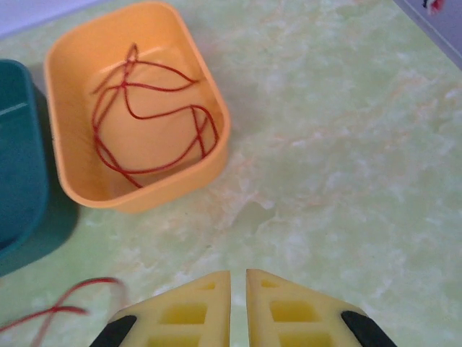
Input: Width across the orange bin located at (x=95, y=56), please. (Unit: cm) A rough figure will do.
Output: 16 centimetres.
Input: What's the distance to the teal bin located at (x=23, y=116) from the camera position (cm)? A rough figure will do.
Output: 37 centimetres.
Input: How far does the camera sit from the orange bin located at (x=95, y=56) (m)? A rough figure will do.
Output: 0.36 metres.
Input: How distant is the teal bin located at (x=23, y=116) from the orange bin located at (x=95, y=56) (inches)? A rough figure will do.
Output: 5 inches.
